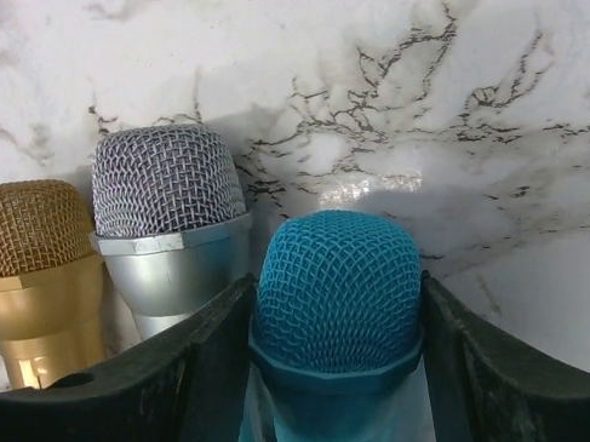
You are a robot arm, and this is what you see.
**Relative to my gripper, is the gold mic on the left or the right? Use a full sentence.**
With the gripper as reference, the gold mic sits to the left.

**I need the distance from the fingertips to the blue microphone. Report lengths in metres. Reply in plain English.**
Straight-line range from the fingertips to the blue microphone: 0.033 m.

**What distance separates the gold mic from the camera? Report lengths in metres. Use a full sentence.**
The gold mic has a depth from the camera of 0.167 m.

